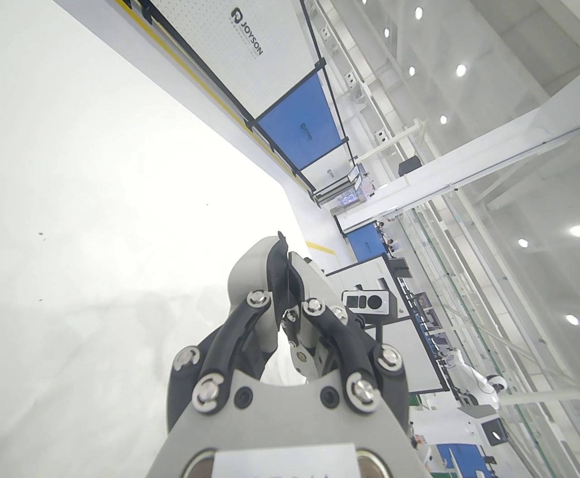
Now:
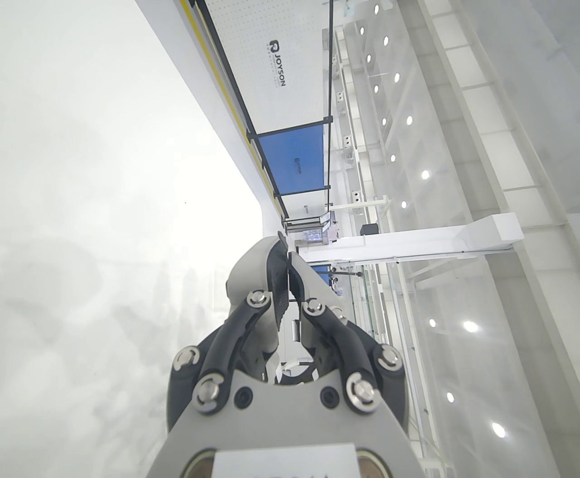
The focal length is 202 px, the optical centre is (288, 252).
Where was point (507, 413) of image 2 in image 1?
out of view
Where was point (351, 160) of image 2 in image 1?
[362, 99]
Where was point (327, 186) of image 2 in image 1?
[344, 139]
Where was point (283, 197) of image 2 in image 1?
[303, 171]
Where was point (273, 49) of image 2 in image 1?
[237, 19]
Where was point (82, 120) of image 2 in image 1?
[84, 158]
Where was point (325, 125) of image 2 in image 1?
[319, 72]
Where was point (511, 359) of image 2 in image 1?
out of view
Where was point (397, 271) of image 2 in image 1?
[458, 199]
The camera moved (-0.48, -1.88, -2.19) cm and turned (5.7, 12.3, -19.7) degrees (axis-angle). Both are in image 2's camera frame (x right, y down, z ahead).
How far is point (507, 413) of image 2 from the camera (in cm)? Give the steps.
In image 1: out of view, so can't triangulate
Depth ≈ 291.3 cm
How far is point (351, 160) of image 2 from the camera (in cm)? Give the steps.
In image 1: (362, 99)
Lens distortion: small
With the camera's turn undone = (362, 99) rotated by (-5.7, -12.3, 19.7) degrees = (351, 160)
Disparity in x = 351 − 351 = 0 px, too small to triangulate
Depth ≈ 595.6 cm
